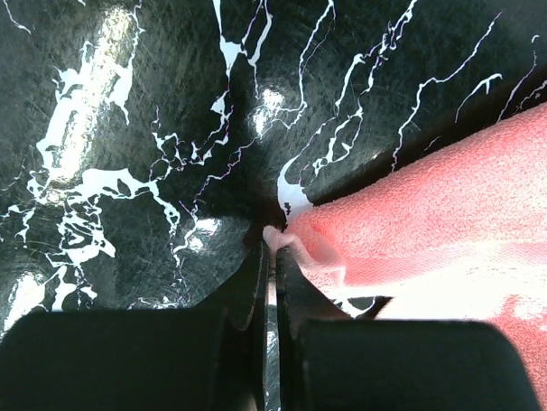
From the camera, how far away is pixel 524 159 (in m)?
0.159

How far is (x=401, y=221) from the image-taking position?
0.163 metres

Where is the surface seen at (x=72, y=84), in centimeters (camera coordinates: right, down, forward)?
(-7.2, -4.4, 12.7)

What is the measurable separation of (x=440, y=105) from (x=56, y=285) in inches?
7.60

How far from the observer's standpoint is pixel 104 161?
141 millimetres

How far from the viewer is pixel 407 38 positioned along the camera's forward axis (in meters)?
0.143

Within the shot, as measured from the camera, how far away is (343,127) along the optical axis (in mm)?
154

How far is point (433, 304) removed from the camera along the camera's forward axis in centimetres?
20.7

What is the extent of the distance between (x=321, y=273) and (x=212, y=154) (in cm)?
7.3

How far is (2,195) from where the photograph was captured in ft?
0.456

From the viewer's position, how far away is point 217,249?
0.168 meters

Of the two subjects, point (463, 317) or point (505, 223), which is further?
point (463, 317)

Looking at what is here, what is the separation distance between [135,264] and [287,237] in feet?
0.234

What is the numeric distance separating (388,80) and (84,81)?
0.119m

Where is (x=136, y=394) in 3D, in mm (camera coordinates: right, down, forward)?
(-12, 16, 30)

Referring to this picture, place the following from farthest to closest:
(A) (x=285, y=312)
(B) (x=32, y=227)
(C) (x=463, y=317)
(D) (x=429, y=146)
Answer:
(C) (x=463, y=317)
(D) (x=429, y=146)
(B) (x=32, y=227)
(A) (x=285, y=312)

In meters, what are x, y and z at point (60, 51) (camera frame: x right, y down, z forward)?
(-0.074, -0.053, 0.122)

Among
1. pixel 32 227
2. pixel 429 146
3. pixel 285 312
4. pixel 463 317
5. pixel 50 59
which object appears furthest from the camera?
pixel 463 317

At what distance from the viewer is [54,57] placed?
0.402 ft

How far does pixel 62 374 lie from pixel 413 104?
0.527 ft

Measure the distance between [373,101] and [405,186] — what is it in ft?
0.133

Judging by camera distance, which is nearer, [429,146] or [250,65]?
[250,65]

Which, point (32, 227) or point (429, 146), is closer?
point (32, 227)
